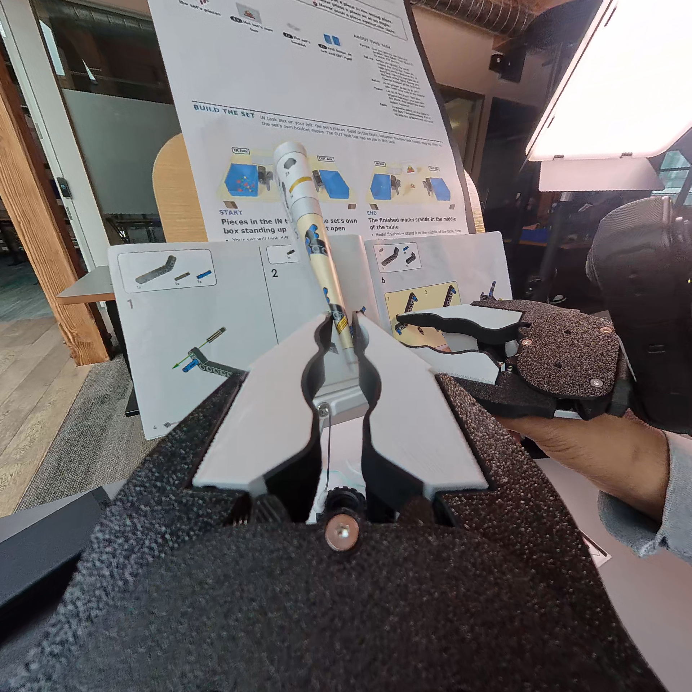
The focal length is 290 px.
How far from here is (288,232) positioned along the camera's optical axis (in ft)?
0.78

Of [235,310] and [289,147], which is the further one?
[235,310]

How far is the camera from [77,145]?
2.48m

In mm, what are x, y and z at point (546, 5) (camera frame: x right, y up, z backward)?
(2017, 3427, -2920)

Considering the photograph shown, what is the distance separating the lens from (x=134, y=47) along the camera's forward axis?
2.51 metres

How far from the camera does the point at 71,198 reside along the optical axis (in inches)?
101.13

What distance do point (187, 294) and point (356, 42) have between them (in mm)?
320

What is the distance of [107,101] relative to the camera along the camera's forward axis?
2.48m

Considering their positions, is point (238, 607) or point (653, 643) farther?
point (653, 643)

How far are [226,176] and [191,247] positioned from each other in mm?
63

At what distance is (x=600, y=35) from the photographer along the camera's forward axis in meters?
0.33

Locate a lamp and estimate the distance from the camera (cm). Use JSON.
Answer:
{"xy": [617, 74], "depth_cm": 36.9}

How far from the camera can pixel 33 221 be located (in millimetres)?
1617

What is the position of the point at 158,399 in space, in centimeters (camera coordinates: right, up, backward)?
(-12.2, -3.5, -18.9)

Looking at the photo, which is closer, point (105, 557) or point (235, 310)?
point (105, 557)

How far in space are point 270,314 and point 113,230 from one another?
375.6cm

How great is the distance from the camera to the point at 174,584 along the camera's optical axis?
4.5 centimetres

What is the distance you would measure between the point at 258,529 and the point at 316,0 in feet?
1.46

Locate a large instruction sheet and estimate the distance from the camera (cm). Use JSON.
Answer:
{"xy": [318, 93], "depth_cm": 26.5}
